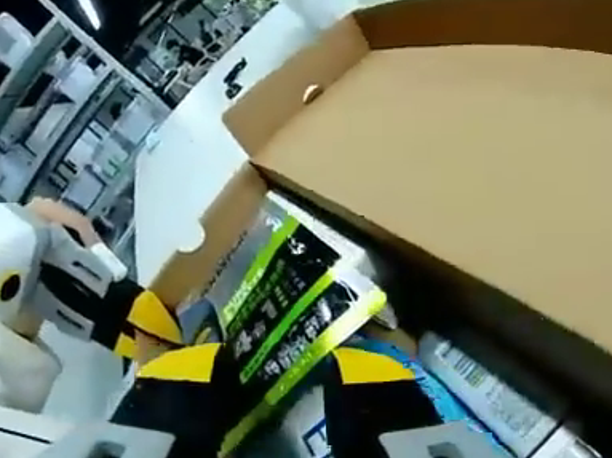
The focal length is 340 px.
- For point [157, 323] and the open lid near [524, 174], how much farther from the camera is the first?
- 12.5 centimetres
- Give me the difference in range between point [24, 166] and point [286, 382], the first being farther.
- 169.0 centimetres
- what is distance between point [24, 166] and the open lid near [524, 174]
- 277.8 centimetres
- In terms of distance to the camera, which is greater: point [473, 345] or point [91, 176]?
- Point [91, 176]
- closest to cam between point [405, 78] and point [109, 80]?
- Point [405, 78]
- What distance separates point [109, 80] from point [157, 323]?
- 240.1 centimetres
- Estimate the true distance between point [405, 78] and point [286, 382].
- 18.9 centimetres
